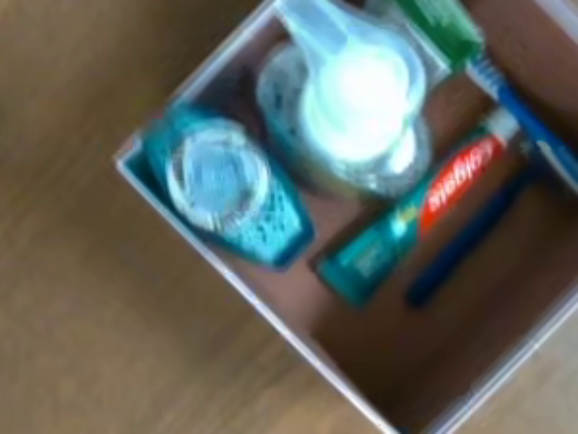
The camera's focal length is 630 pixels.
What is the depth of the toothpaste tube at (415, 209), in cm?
35.5
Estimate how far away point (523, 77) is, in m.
0.35
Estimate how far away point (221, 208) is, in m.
0.19
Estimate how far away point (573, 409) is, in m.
0.37
